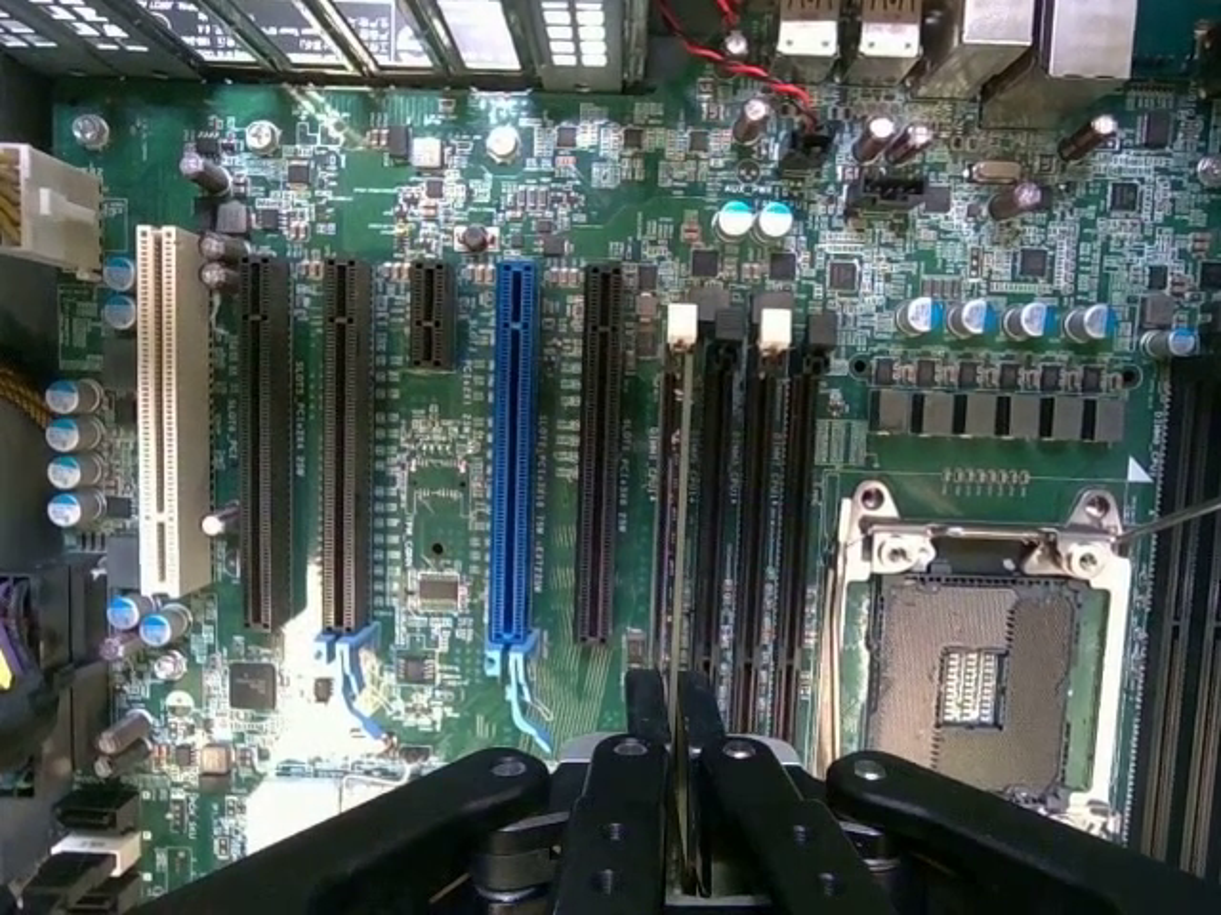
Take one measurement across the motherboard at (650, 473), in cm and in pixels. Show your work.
Actual size ≈ 26.8 cm
Edge pixels: (88, 489), (1160, 459)
Apparent size = √((1160 − 88)² + (489 − 459)²) = 1072 px
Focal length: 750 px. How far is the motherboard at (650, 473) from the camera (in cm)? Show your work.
Depth = focal length × actual size / apparent size = 750 × 26.8 / 1072 = 18.8 cm
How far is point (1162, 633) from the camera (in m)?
0.185
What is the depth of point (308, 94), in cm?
18.0
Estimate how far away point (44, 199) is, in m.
0.162
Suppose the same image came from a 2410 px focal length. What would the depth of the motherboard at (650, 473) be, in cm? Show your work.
Depth = focal length × actual size / apparent size = 2410 × 26.8 / 1072 = 60.2 cm
